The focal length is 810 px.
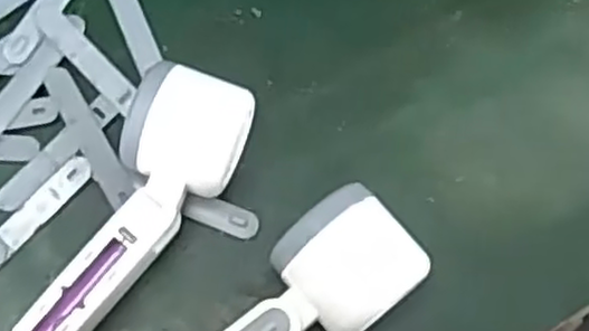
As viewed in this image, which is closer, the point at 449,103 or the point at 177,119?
the point at 177,119

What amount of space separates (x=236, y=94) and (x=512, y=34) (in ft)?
0.546

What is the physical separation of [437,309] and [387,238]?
56 mm

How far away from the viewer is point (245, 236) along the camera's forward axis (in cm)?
42.5

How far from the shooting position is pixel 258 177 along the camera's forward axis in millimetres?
437

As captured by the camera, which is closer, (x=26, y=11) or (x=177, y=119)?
(x=177, y=119)

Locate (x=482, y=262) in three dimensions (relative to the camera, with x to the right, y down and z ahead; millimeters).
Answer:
(94, 49, 424)

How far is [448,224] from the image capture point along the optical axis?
43.2cm

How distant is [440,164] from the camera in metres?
0.445

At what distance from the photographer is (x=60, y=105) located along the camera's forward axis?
43.5 cm

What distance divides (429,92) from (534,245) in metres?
0.098

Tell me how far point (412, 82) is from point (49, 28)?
0.679 feet

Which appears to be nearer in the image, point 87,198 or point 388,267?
point 388,267

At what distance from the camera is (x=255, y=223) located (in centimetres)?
42.7

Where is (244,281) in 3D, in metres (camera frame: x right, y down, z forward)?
(-0.026, 0.060, 0.423)

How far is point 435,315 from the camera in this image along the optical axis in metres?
0.419

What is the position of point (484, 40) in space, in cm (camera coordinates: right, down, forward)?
(10.6, -7.0, 47.0)

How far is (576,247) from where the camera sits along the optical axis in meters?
0.427

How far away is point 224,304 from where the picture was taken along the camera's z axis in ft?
1.383

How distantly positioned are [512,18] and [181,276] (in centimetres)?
23.6

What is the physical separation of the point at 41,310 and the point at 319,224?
0.137m
